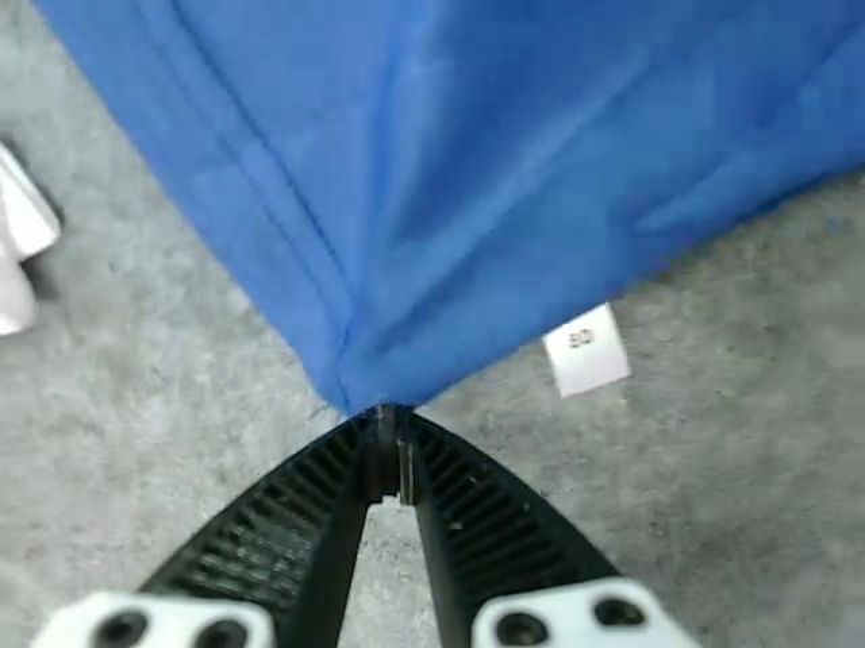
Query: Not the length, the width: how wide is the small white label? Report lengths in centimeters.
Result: 1.7 cm
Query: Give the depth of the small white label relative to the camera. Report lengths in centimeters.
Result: 14.5 cm
